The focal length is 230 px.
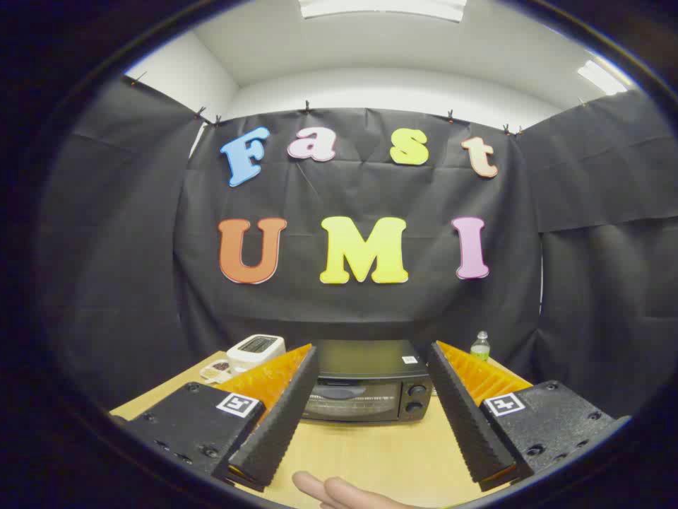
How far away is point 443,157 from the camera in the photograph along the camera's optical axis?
3.089 feet

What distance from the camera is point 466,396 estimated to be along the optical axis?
0.215 feet

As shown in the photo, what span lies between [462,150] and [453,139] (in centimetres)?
9.6

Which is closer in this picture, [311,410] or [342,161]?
[311,410]

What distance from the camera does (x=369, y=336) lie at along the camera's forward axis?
2.623 ft

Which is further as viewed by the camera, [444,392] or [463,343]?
[463,343]

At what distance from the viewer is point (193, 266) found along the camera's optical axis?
877 mm

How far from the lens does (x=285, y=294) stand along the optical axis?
2.824 ft

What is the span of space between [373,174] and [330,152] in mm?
246

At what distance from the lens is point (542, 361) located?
606 mm

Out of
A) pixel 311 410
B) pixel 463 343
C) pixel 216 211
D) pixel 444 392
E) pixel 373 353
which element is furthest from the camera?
pixel 216 211

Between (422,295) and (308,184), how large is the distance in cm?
71.6

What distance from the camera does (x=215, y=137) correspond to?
1.007 m

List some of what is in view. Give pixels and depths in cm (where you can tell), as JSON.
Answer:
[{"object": "small green bottle", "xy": [480, 345], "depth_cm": 48.5}, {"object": "white pop-up toaster", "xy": [257, 348], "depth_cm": 58.5}, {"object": "black toaster oven", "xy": [369, 384], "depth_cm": 36.4}, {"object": "wooden table", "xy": [375, 452]}]

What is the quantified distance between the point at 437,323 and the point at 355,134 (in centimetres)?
106.4

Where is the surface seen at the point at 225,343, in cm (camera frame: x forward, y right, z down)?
(85.3, -52.9, 44.7)

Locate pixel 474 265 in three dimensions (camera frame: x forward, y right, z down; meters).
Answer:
(0.804, 0.543, 0.050)

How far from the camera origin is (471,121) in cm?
95.9
